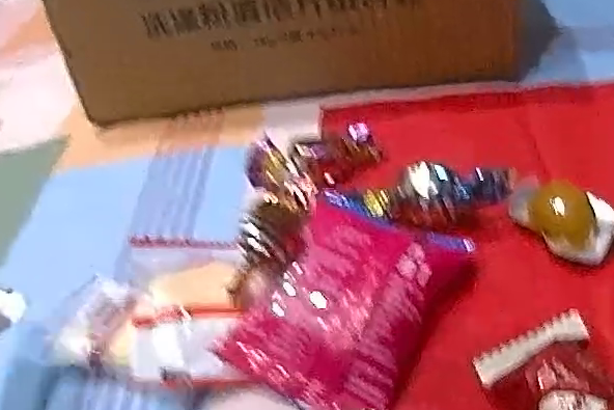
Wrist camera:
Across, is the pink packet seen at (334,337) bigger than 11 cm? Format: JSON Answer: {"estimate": false}
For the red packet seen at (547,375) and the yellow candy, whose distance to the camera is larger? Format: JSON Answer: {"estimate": "yellow candy"}
